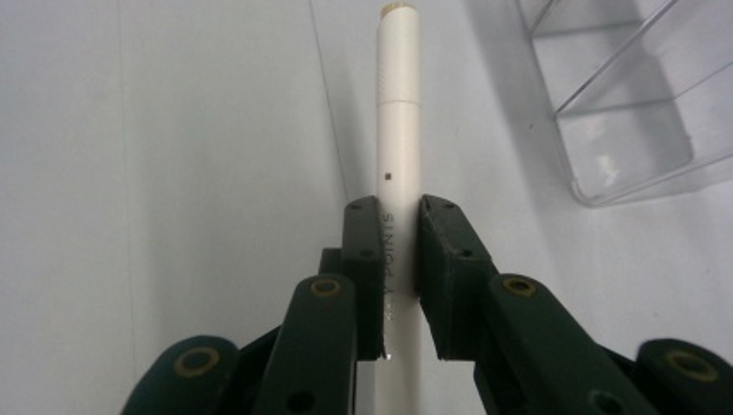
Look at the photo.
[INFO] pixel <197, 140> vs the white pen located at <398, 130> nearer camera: white pen located at <398, 130>
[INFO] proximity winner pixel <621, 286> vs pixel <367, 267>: pixel <367, 267>
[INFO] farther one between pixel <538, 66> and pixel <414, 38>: pixel <538, 66>
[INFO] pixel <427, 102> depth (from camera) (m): 0.169
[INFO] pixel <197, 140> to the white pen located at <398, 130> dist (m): 0.104
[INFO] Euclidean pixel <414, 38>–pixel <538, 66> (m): 0.095
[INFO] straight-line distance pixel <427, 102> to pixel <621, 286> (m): 0.111
